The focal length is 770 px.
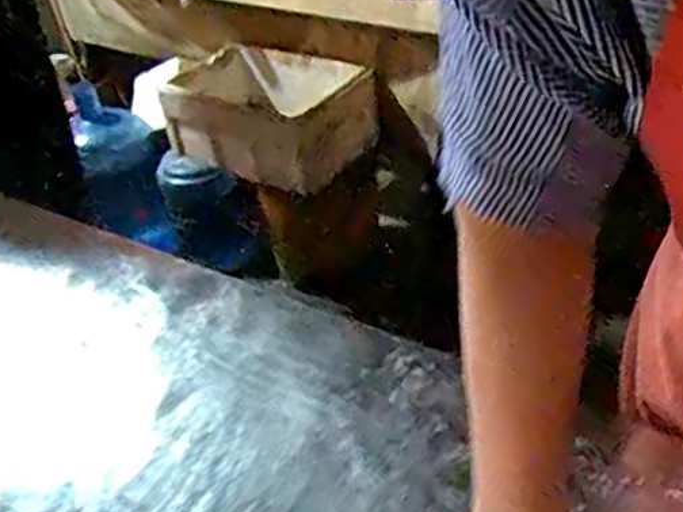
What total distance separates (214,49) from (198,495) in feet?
4.675

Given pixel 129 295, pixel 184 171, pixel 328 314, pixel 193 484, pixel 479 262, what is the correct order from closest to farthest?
pixel 479 262 → pixel 193 484 → pixel 328 314 → pixel 129 295 → pixel 184 171

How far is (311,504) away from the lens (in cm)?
50.2

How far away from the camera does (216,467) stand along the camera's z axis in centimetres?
53.7

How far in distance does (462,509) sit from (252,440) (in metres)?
0.160

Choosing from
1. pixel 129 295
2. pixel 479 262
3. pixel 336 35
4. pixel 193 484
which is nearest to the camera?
pixel 479 262

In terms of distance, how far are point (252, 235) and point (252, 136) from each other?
261 millimetres

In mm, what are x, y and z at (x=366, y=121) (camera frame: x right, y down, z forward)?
(56, -293, 1677)

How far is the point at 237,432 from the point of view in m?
0.558

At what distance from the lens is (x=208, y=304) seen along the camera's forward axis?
680mm

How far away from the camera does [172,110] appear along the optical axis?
5.588ft

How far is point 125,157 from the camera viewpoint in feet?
6.825

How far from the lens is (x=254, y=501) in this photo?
513 millimetres

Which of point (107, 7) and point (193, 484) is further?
point (107, 7)

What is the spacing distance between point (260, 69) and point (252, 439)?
139.1cm

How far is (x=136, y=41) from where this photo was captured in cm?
209.8

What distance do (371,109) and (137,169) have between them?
702 millimetres

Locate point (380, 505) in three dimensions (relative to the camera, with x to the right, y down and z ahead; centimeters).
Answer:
(2.5, 16.2, 49.4)

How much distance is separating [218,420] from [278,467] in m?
0.066

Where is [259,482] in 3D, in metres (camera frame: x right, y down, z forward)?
(-0.056, 0.155, 0.524)

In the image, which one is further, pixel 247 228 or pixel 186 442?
pixel 247 228

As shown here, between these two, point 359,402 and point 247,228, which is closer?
point 359,402

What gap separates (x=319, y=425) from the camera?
557 mm
